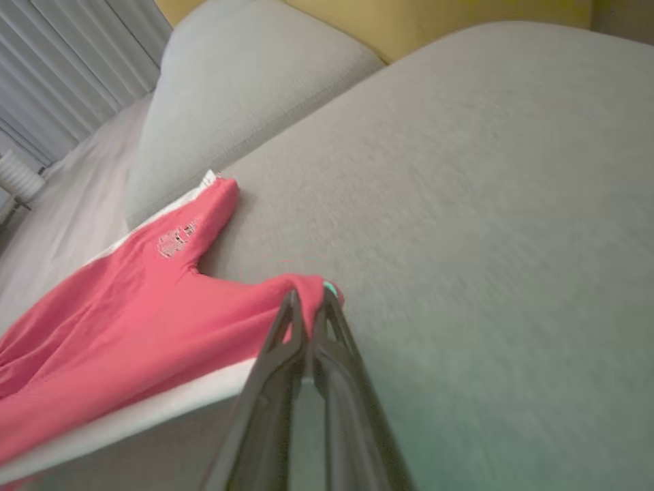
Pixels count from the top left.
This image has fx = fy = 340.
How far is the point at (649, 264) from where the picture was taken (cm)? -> About 16 cm.
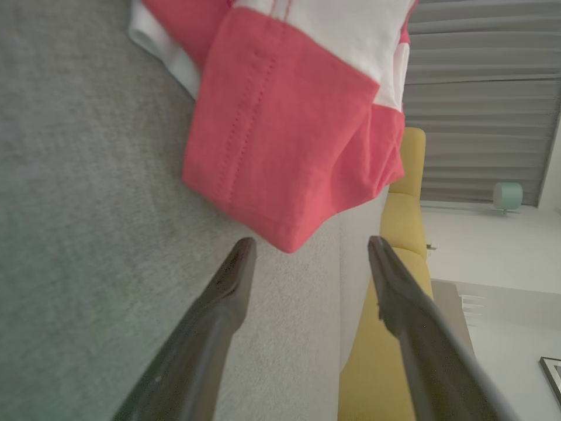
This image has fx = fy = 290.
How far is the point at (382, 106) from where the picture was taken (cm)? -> About 16 cm.
